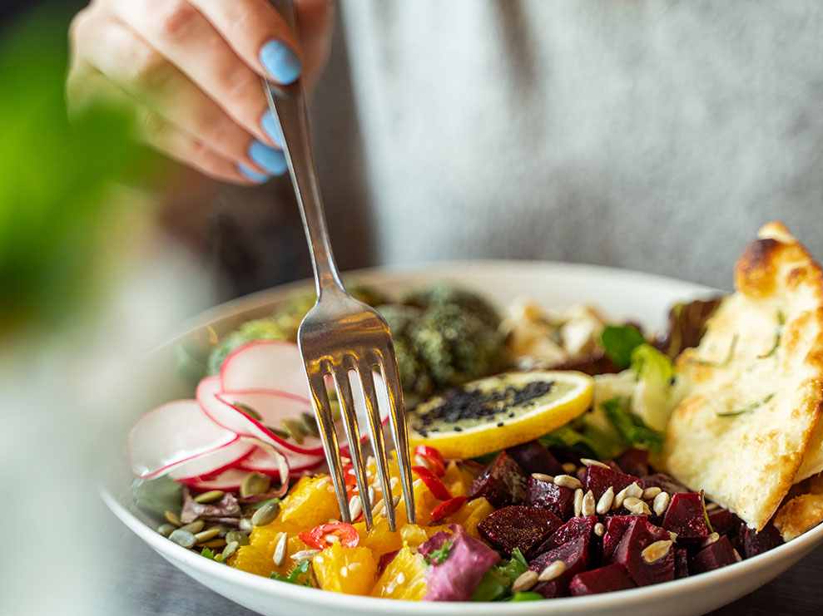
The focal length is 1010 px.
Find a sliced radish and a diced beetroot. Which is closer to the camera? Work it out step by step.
Sliced radish: pixel (173, 438), depth ≈ 36.0 cm
Diced beetroot: pixel (518, 528), depth ≈ 30.8 cm
Compare the depths: 30.8 < 36.0
Closer to the camera: diced beetroot
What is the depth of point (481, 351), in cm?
45.6
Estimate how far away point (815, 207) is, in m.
0.506
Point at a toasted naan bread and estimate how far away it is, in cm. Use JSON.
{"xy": [754, 381], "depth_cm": 36.2}
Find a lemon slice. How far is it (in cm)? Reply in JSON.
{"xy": [500, 411], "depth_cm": 36.9}
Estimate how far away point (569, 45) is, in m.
0.522
